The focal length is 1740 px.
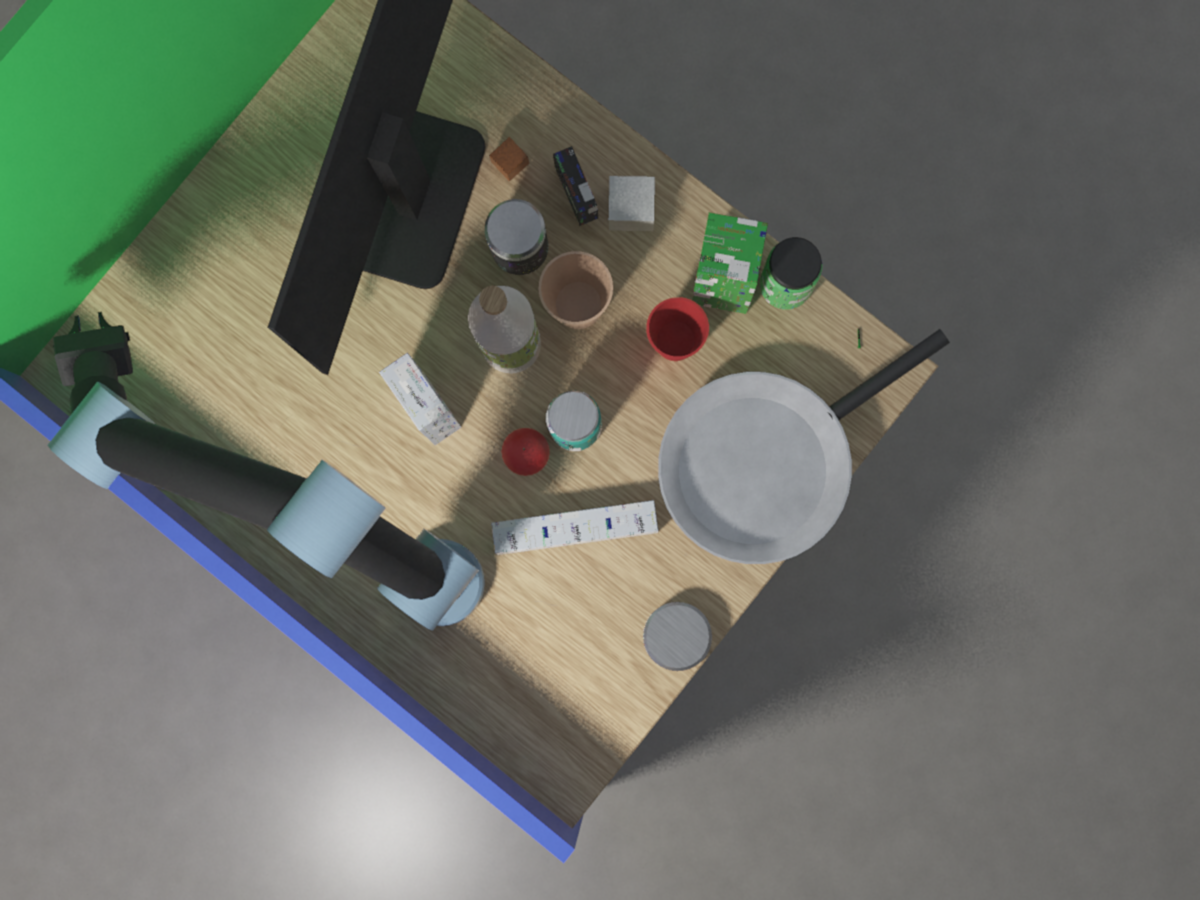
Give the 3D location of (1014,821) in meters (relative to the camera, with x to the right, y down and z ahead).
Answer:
(0.670, 0.600, 2.808)

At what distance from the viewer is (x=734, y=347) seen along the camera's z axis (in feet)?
7.27

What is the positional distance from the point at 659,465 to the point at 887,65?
43.79 inches

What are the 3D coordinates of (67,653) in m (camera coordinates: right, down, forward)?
(-0.877, 0.335, 2.864)

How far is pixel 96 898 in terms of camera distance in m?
2.82

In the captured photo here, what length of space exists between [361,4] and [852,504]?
3.791ft

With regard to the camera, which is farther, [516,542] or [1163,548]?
[1163,548]

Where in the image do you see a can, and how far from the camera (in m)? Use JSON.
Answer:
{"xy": [516, 236], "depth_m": 2.125}

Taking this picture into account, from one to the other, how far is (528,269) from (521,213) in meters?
0.10

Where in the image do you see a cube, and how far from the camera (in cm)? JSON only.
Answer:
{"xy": [631, 203], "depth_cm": 218.1}

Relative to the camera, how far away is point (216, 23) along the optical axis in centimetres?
202.0

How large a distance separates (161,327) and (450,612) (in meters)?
0.53

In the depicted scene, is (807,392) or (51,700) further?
(51,700)

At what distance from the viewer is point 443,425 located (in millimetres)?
2116

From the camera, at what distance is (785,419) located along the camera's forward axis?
2202mm

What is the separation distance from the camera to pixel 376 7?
6.013 feet

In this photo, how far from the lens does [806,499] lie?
2.19 metres

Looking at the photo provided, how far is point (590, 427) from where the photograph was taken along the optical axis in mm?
2107
